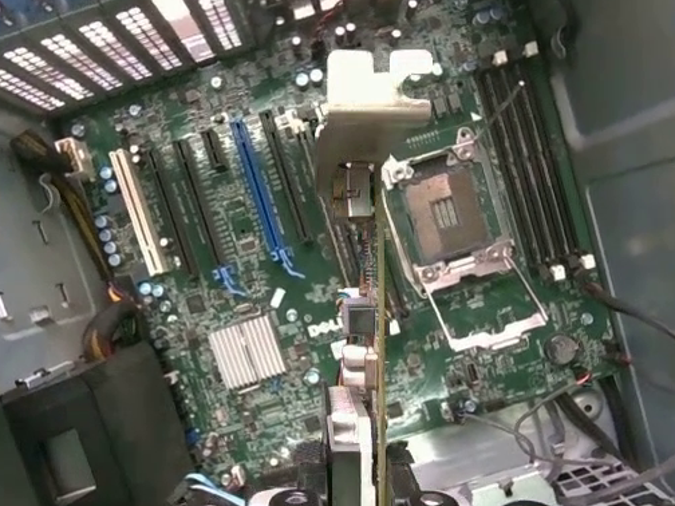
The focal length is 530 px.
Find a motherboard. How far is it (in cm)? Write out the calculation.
Position in the image: (243, 265)
Opposite edges: (138, 291), (567, 160)
Apparent size = sqrt((567 - 138)^2 + (291 - 160)^2) = 449 px
True size: about 30.5 cm
Distance = focal length * true size / apparent size = 530 * 30.5 / 449 = 36.0 cm
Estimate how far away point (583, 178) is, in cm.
34.9
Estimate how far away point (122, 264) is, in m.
0.363
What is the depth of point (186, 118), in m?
0.355
